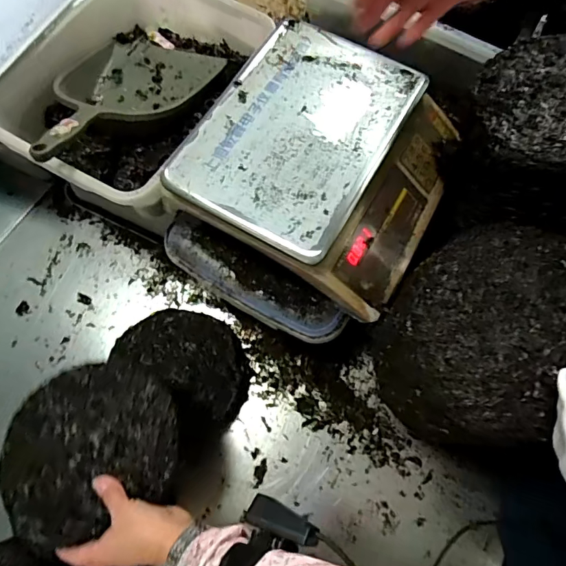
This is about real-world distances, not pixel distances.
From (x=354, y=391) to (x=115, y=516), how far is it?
1.277 ft

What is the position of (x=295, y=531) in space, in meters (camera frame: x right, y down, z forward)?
(0.013, 0.235, 0.433)

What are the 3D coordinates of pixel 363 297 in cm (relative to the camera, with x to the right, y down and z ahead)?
(10.6, 1.7, 57.1)

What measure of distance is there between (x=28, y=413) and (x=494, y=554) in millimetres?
681

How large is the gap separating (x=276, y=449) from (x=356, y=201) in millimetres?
419

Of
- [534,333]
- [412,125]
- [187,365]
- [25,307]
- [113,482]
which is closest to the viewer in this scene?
[534,333]

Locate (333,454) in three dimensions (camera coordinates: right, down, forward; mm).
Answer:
(84, 272, 718)

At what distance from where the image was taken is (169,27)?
842 mm

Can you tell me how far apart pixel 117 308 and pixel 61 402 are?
250 millimetres

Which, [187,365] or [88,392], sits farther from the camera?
[187,365]

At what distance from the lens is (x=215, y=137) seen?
1.884ft

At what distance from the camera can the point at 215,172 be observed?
0.558 meters

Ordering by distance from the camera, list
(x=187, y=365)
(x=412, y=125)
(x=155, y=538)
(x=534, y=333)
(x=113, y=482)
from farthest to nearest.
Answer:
1. (x=187, y=365)
2. (x=412, y=125)
3. (x=113, y=482)
4. (x=155, y=538)
5. (x=534, y=333)

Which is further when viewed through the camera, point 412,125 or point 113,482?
point 412,125

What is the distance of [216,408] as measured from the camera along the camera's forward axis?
2.338ft

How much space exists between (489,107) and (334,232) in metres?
0.226

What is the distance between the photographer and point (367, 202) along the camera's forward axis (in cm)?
56.5

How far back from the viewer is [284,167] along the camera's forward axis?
55.6 cm

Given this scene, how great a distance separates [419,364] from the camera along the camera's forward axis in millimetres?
419

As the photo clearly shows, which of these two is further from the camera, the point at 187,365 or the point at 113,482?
the point at 187,365

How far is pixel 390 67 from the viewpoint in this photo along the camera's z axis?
1.969 ft

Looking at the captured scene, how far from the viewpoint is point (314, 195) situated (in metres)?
0.541

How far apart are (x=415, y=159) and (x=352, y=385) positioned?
1.242ft
